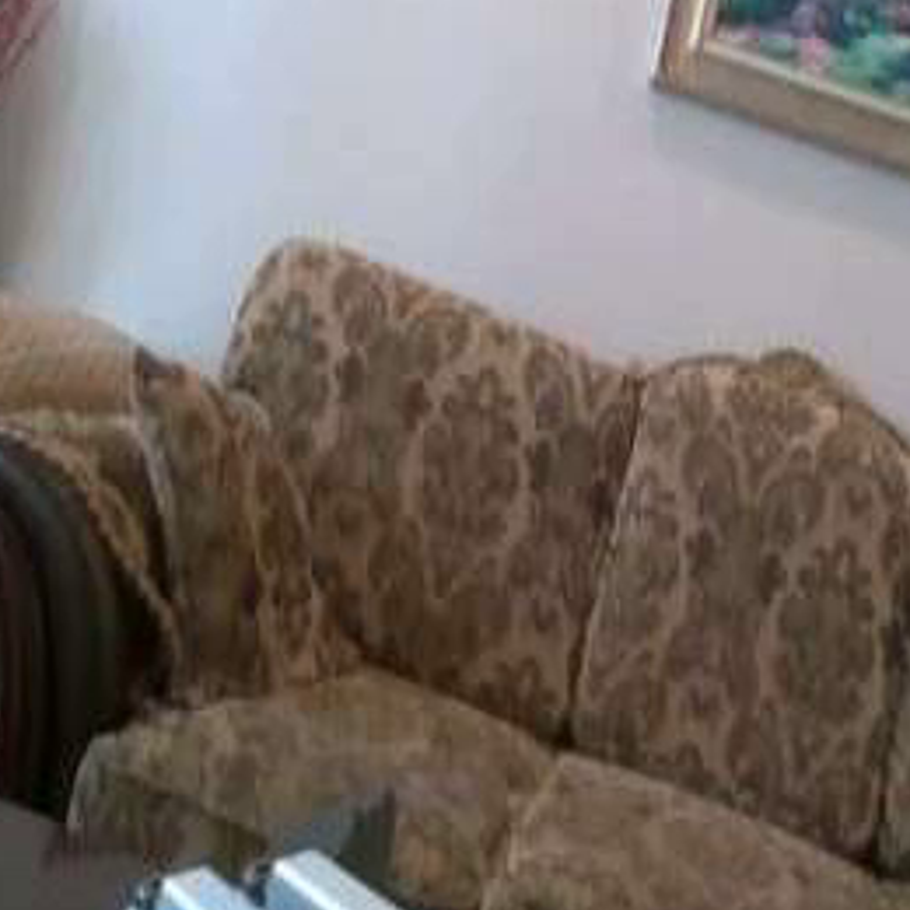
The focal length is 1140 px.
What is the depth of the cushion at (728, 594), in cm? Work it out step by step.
Physical size ≈ 52.1 cm
Opposite edges: (604, 574), (901, 624)
Apparent size = sqrt((901 - 604)^2 + (624 - 574)^2) = 301 px
Distance = focal length * physical size / apparent size = 1140 * 52.1 / 301 = 197.3 cm
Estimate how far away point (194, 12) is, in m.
2.424
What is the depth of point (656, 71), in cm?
230.6
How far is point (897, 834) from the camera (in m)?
1.913
